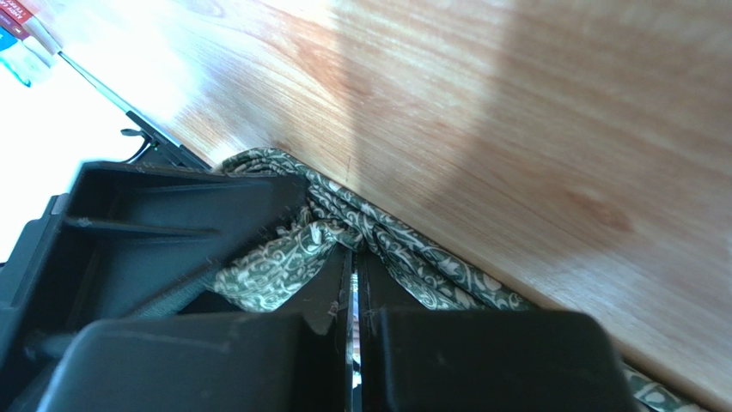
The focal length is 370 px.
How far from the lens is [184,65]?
0.457 feet

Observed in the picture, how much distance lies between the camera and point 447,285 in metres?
0.101

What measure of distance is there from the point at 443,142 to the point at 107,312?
0.118 m

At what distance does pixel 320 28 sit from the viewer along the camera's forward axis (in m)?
0.061

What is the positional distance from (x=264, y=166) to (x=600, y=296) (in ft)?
0.379

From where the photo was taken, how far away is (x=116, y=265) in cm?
12.5

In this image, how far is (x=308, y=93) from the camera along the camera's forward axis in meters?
0.085

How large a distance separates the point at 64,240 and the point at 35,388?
4.4 centimetres

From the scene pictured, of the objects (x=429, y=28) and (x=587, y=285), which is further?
(x=587, y=285)

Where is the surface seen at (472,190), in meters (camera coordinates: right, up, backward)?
(0.021, 0.002, -0.070)

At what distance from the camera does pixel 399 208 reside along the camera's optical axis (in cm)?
10.4

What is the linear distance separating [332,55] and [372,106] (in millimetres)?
11

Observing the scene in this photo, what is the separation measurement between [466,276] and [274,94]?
70 mm

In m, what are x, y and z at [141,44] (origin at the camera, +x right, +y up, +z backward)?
(-0.097, 0.070, -0.161)

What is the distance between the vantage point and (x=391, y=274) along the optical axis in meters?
0.110

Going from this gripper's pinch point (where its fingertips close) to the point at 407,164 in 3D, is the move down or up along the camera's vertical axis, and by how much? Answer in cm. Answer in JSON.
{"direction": "up", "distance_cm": 2.6}

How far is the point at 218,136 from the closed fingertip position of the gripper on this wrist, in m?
0.116

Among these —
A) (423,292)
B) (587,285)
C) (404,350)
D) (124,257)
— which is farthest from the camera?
(124,257)

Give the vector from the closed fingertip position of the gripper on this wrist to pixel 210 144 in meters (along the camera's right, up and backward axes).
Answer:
(-0.104, 0.059, -0.108)

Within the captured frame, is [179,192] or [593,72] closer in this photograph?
[593,72]

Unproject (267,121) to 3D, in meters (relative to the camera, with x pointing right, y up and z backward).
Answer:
(-0.031, 0.027, -0.123)

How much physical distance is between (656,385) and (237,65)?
0.402 feet

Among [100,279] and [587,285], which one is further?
[100,279]

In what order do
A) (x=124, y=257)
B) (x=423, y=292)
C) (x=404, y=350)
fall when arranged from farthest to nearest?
1. (x=124, y=257)
2. (x=423, y=292)
3. (x=404, y=350)

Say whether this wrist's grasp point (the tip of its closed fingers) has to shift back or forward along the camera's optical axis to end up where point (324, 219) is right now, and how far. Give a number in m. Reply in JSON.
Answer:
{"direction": "back", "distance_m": 0.018}

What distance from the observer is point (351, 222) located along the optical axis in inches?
4.80

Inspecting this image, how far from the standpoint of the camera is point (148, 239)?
128 millimetres
